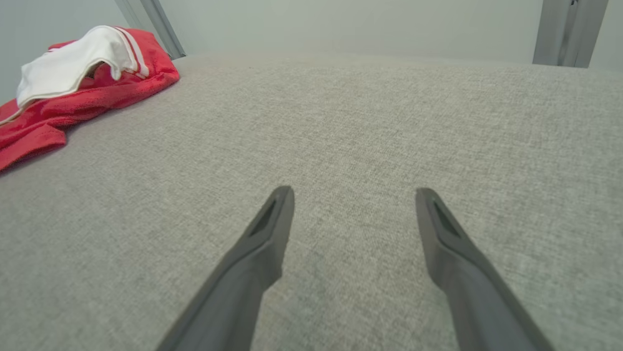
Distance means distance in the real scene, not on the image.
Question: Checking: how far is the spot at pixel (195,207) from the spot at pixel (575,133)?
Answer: 18.9 cm

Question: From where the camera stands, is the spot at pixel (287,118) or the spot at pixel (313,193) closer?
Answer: the spot at pixel (313,193)

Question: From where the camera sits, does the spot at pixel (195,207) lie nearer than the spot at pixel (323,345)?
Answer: no

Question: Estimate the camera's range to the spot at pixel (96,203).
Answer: 19.3 cm

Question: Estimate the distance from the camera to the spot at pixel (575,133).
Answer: 13.1 cm

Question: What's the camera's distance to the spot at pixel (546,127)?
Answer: 13.9 cm

